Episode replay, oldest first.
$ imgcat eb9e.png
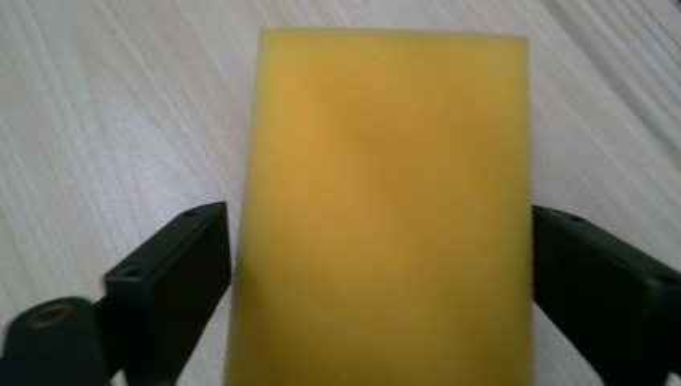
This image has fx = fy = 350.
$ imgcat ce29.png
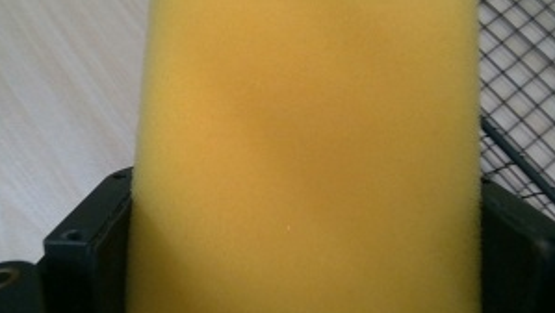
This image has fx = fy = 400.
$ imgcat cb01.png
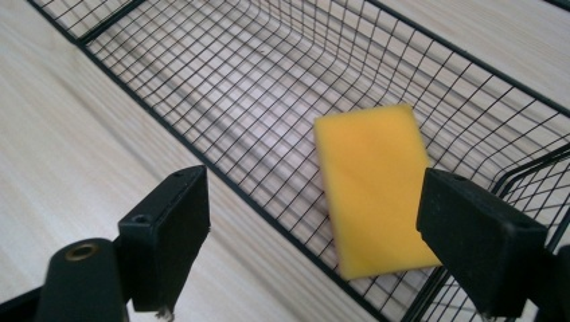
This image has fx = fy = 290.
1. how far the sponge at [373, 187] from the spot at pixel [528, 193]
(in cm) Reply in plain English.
Estimated: 12.5 cm.
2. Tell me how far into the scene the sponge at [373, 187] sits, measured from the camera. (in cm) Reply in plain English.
It's about 18.5 cm away.
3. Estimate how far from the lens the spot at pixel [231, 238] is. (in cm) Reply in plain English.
It's 21.1 cm away.
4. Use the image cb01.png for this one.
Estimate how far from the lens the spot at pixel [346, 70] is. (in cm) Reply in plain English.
The spot at pixel [346, 70] sits about 25.6 cm away.
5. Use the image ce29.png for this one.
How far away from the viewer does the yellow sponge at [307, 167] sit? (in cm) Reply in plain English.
I'd estimate 7.5 cm.
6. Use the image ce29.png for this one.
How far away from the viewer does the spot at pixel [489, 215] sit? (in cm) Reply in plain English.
Estimated at 7.8 cm.
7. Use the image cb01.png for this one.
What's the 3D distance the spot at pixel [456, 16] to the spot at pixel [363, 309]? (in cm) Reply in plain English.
Around 26.7 cm.
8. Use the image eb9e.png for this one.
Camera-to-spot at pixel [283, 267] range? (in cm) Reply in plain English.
Roughly 7.8 cm from the viewpoint.
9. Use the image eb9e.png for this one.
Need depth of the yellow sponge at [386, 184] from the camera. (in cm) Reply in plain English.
Looks like 7.9 cm.
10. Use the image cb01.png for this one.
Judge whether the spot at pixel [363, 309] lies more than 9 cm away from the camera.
Yep.
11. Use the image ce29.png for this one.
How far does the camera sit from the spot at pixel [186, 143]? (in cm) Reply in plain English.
That's 7.5 cm.
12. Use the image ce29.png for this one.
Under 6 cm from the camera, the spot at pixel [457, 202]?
Nope.
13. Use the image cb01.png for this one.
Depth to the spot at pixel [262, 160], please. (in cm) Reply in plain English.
About 23.0 cm.
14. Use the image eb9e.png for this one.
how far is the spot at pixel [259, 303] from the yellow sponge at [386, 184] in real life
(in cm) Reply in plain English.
That's roughly 3.9 cm.
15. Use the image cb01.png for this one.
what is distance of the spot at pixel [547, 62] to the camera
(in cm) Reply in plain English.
Maybe 24.8 cm.
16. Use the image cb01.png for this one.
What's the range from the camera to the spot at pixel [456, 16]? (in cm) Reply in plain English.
Approximately 26.9 cm.
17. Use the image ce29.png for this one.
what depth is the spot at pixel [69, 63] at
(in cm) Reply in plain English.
The spot at pixel [69, 63] sits about 23.0 cm away.
